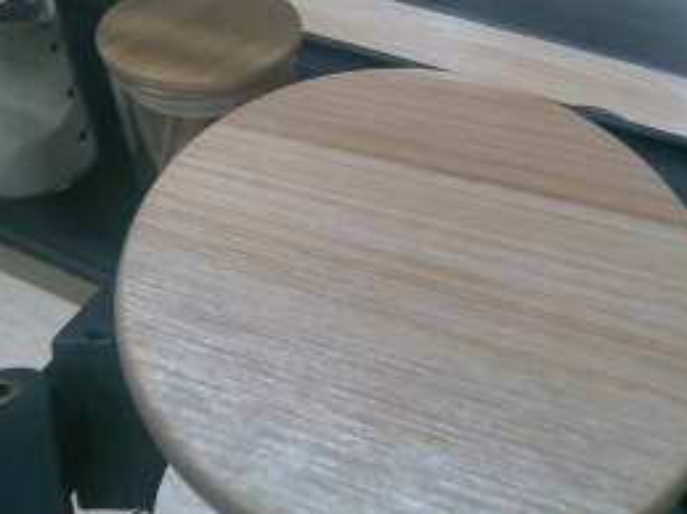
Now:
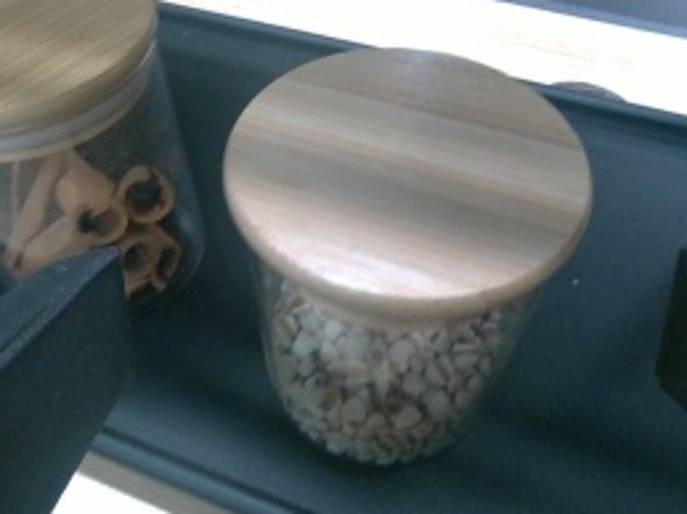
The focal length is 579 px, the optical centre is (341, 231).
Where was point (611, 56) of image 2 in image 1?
[619, 87]
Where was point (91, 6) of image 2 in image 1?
[258, 16]
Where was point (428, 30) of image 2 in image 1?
[468, 55]
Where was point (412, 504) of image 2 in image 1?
hidden
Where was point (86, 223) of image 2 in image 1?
hidden
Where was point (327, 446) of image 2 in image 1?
hidden
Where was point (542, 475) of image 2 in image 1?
hidden
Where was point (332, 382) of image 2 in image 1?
hidden
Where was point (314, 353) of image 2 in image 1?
hidden
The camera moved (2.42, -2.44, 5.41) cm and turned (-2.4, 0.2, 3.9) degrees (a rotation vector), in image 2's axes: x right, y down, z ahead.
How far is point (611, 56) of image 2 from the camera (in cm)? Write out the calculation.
In image 1: (619, 87)
Lens distortion: small
Without the rotation = (619, 87) rotated by (2.4, -0.2, -3.9) degrees = (608, 42)
Shift in y = 42 − 56 = -14 px
Pixels from centre = 42 − 231 = -189 px
Depth = (focal length × move down − pixels from centre × move ahead) / shift = (579 × (-2.44) − (-189) × 5.41) / (-14) = (-1412.76 − (-1022.49)) / (-14) = -390.27 / (-14) = 27.9 cm
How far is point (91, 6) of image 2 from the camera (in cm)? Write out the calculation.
In image 1: (258, 16)
Lens distortion: small
Without the rotation = (258, 16) rotated by (2.4, -0.2, -3.9) degrees = (239, -6)
Shift in x = 239 − 91 = 148 px
Pixels from centre = 239 − 341 = -102 px
Depth = (focal length × move right − pixels from centre × move ahead) / shift = (579 × 2.42 − (-102) × 5.41) / 148 = (1401.18 − (-551.82)) / 148 = 1953 / 148 = 13.2 cm
